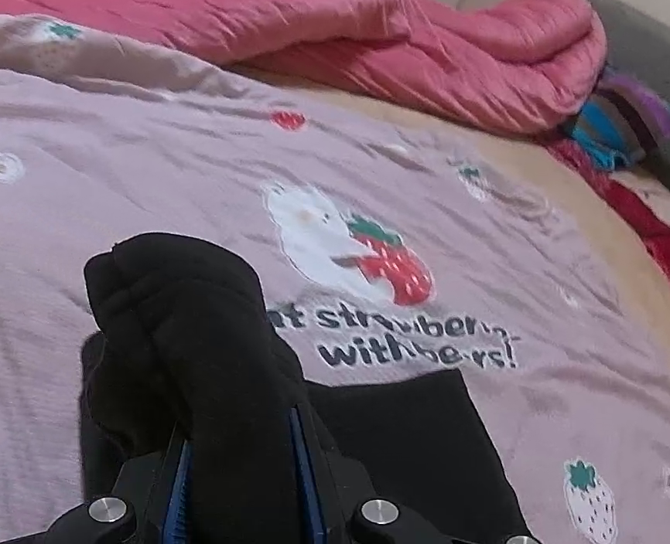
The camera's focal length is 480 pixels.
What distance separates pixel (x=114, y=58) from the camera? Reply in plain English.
From the look of it, pixel (x=114, y=58) is 18.4 inches from the camera.

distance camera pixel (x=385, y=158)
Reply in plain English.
From the lens, pixel (x=385, y=158) is about 23.5 inches away.

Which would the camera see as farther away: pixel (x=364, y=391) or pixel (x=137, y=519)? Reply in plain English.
Of pixel (x=364, y=391) and pixel (x=137, y=519), the more distant from the viewpoint is pixel (x=364, y=391).

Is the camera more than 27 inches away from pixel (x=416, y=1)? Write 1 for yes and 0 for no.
1

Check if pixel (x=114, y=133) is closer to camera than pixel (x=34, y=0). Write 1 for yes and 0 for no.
1

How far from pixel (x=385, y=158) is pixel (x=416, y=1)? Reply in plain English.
distance from pixel (x=416, y=1) to pixel (x=385, y=158) is roughly 21.9 inches

